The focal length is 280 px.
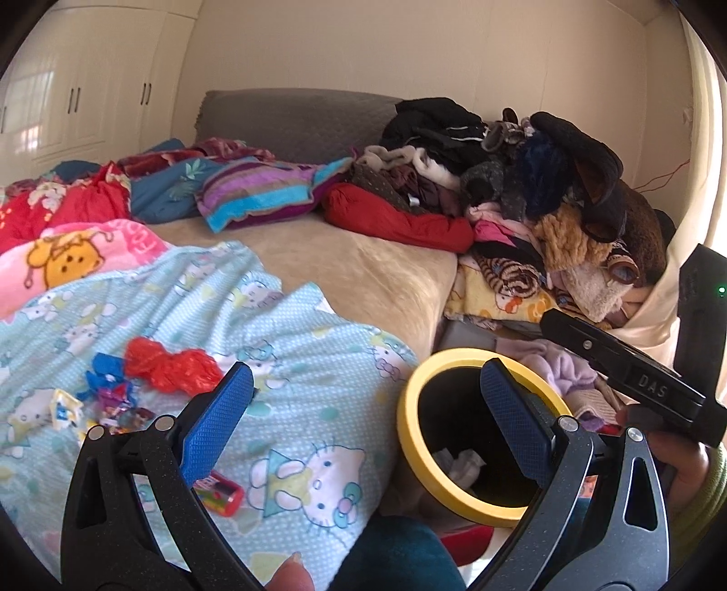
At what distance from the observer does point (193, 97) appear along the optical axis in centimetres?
184.0

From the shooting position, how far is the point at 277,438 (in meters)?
0.242

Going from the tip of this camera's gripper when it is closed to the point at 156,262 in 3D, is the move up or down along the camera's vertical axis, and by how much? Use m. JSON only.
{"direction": "up", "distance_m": 0.088}

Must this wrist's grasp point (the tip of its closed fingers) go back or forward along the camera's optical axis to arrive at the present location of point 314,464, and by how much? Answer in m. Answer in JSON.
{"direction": "forward", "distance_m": 0.099}

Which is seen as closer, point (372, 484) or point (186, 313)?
point (372, 484)

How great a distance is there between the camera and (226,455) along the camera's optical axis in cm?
20.9

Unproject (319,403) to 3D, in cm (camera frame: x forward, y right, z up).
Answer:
(29.8, -5.0, -12.9)

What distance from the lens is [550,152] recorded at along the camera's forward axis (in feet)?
2.279

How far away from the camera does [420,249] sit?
2.828 feet

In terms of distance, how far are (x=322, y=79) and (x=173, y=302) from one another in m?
1.847

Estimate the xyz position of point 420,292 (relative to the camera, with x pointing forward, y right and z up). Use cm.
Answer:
(61.9, 12.9, -0.7)

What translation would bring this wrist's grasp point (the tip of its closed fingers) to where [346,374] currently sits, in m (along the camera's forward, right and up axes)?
(0.210, -0.020, -0.072)

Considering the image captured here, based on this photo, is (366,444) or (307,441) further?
(366,444)

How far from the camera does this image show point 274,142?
1.524 meters

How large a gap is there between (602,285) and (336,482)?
91.0 cm

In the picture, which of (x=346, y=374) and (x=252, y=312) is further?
(x=252, y=312)

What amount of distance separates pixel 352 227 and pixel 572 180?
2.496ft

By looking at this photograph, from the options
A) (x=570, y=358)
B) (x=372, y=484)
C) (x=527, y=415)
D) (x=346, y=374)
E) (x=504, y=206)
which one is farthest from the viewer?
(x=504, y=206)

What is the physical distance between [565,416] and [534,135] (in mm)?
1034

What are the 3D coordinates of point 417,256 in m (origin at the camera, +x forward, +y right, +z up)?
(0.803, 0.157, 0.097)

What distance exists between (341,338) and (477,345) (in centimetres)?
62.4

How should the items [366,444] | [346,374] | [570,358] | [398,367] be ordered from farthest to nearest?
1. [570,358]
2. [398,367]
3. [346,374]
4. [366,444]

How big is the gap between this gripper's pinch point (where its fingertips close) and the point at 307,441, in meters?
0.177

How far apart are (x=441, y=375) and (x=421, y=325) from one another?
178 mm

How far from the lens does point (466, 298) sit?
34.19 inches

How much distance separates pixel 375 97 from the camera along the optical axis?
138.8cm

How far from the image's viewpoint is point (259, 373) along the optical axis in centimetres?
31.9
